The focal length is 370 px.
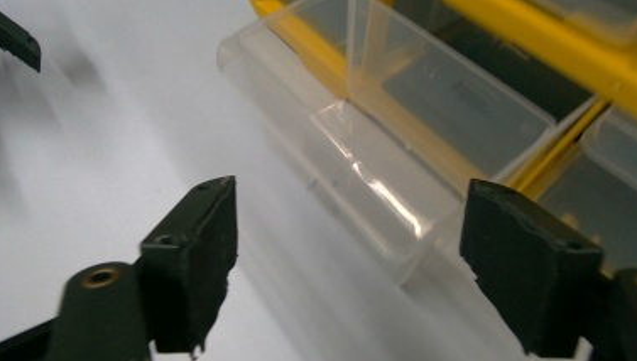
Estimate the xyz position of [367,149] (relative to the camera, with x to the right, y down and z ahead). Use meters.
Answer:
(0.033, -0.021, 0.252)

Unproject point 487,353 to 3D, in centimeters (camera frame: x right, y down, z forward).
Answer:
(8.6, 8.8, 18.9)

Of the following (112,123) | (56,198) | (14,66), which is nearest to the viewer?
(56,198)

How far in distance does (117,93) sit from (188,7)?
0.11 meters

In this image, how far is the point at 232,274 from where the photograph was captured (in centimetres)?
20.9

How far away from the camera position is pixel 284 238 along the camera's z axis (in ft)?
0.72

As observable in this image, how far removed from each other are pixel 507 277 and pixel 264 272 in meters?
0.15

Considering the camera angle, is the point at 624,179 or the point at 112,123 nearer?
the point at 624,179

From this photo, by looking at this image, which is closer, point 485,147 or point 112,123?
point 485,147

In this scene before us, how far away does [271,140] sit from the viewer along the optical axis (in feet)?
0.84

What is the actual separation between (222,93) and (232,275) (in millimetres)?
141

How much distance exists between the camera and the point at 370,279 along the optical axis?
208 millimetres

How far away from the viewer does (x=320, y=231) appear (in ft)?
0.73

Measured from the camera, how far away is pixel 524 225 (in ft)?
0.25

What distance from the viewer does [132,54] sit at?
300 millimetres

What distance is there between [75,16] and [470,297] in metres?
0.39

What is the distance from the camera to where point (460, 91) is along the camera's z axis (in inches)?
6.59

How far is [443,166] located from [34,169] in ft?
0.89

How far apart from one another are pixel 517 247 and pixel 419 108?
0.452 ft

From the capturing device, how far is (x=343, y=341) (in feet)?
0.63

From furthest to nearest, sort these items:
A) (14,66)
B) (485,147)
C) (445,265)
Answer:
1. (14,66)
2. (445,265)
3. (485,147)

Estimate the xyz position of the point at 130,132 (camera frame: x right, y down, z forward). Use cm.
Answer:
(-13.5, -3.5, 26.0)

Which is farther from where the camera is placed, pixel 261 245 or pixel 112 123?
pixel 112 123
